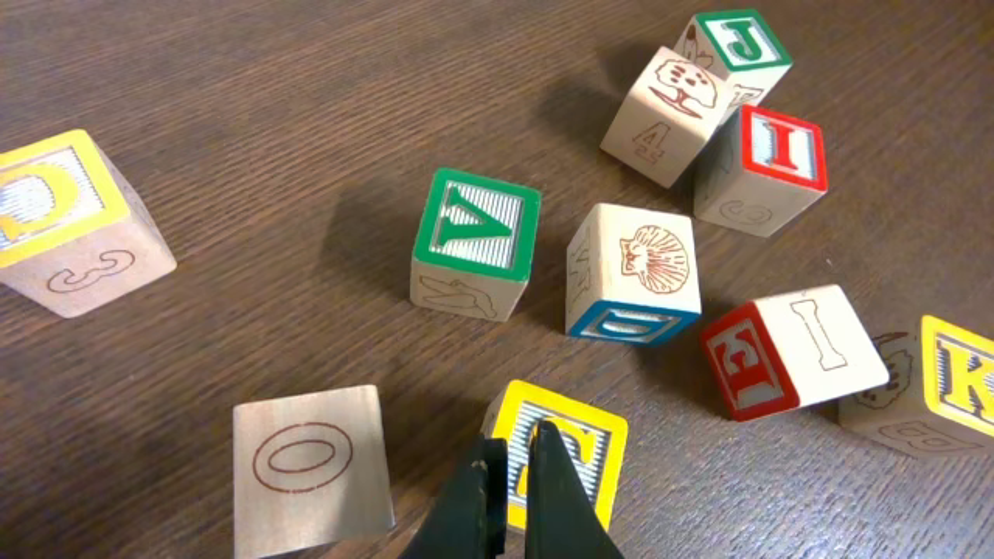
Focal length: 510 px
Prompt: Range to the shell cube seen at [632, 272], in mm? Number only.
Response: 136

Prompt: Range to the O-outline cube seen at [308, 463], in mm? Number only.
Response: 104

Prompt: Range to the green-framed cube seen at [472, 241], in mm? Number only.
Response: 133

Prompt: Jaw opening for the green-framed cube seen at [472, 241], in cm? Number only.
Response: 3.1

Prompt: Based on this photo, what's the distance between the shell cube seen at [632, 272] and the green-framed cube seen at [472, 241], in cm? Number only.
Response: 4.4

